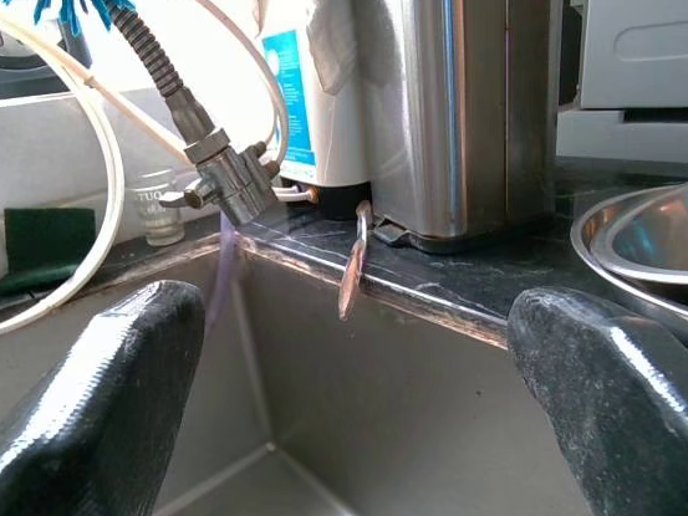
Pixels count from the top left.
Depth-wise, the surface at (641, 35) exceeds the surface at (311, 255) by 161 millimeters.
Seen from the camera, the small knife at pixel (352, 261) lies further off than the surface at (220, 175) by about 55 millimeters.
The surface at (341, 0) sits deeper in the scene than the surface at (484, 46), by 46 millimeters.
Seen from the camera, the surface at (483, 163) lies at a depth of 316 millimeters.
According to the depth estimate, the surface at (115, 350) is 66 millimeters from the camera.
